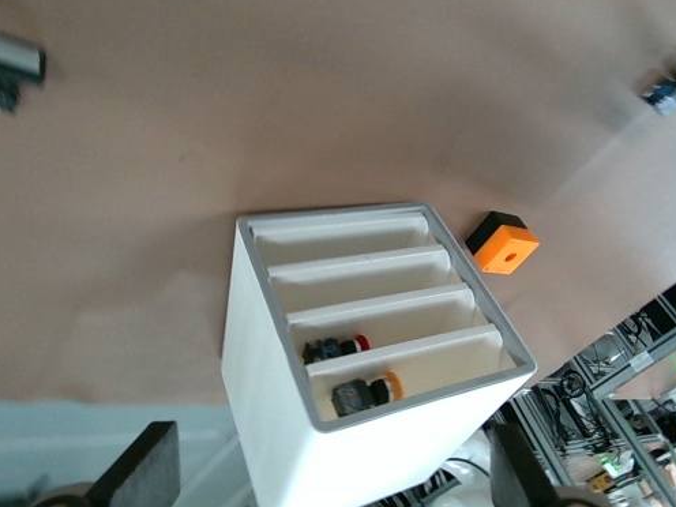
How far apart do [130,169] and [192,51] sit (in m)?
0.150

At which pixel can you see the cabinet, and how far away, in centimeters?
(338, 368), 56.2 centimeters

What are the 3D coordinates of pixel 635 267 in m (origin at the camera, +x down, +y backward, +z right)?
(0.034, -1.206, 0.705)

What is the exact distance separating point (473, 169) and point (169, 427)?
0.666 metres

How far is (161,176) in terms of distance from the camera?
0.585m

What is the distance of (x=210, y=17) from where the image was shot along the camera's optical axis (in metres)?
0.473

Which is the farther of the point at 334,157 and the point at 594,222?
the point at 594,222

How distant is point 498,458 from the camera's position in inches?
5.45

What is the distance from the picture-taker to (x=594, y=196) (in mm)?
908

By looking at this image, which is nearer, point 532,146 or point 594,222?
point 532,146

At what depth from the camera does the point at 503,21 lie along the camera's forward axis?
0.572m

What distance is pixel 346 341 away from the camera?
652 millimetres

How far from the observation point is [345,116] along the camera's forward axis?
603 mm

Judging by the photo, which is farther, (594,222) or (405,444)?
(594,222)

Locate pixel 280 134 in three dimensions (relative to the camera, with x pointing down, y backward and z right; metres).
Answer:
(-0.133, -0.593, -0.064)

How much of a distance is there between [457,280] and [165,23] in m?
0.452

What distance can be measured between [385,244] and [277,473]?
0.337 metres

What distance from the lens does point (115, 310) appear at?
722 millimetres
